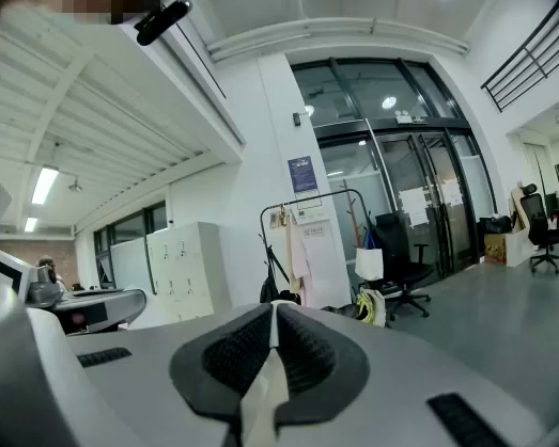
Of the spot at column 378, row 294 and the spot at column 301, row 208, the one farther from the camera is the spot at column 301, row 208.
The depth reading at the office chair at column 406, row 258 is 1.97 m.
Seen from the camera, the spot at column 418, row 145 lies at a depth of 2.07 m.
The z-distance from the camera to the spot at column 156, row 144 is 1.65 m.
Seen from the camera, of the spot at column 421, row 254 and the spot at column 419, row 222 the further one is the spot at column 419, row 222.
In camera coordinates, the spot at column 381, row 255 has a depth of 1.31 m.
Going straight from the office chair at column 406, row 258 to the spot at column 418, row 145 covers 1.87 m.
